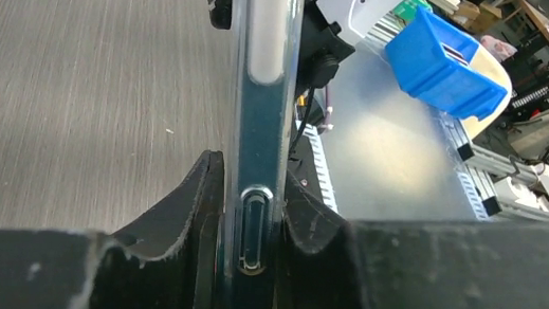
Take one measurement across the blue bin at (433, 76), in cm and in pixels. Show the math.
Physical size: about 24.9 cm
Opposite edges: (395, 37), (499, 103)
Apparent size = sqrt((499 - 395)^2 + (103 - 37)^2) = 123 px
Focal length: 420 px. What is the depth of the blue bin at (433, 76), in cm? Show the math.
Depth = focal length * physical size / apparent size = 420 * 24.9 / 123 = 85.0 cm
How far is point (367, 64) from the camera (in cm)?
80.9
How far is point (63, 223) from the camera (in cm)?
32.7
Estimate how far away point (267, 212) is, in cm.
7.8
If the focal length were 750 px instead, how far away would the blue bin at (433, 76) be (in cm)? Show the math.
Depth = focal length * physical size / apparent size = 750 * 24.9 / 123 = 151.8 cm
